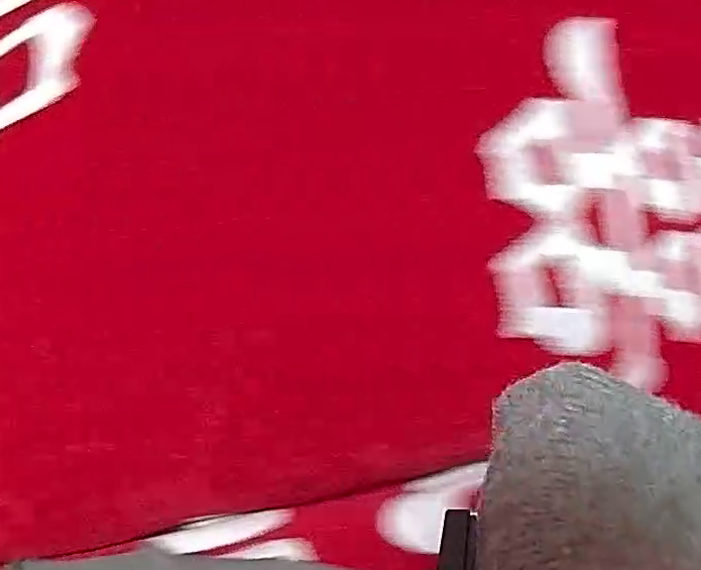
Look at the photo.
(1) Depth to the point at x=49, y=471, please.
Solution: 14.2 inches
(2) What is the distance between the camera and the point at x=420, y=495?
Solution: 14.1 inches
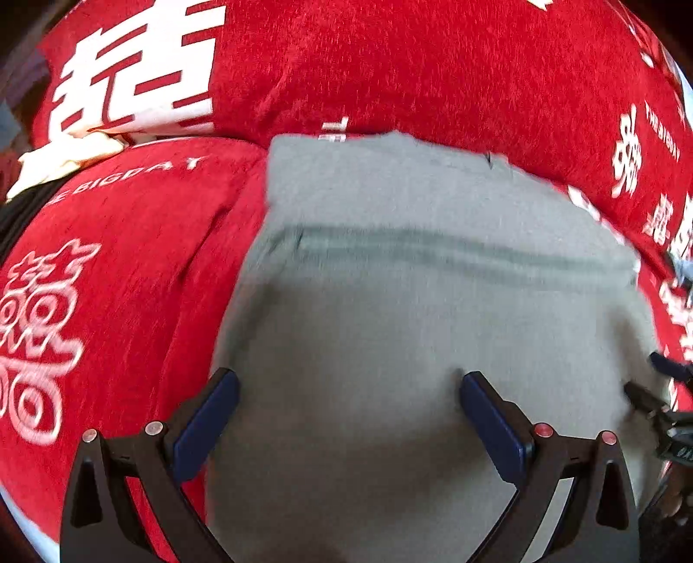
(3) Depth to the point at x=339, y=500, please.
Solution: 3.3 inches
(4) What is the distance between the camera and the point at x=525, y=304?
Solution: 5.5 inches
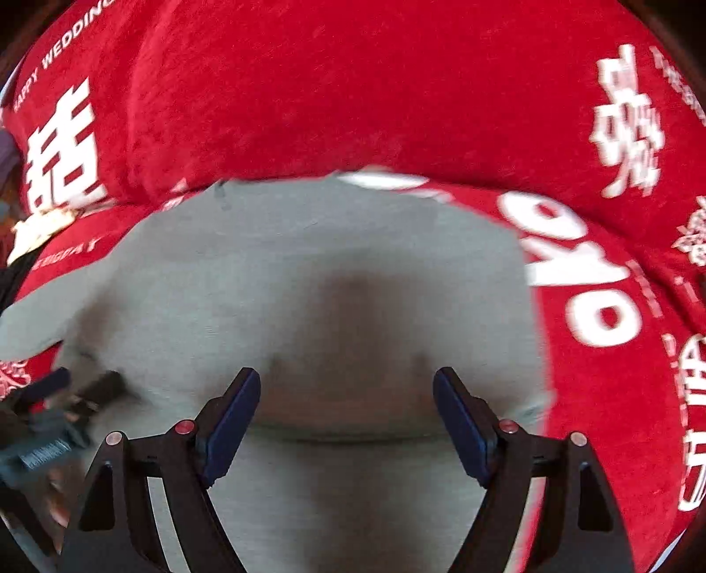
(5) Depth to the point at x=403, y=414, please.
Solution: 4.6 inches
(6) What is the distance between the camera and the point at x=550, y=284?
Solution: 6.7 inches
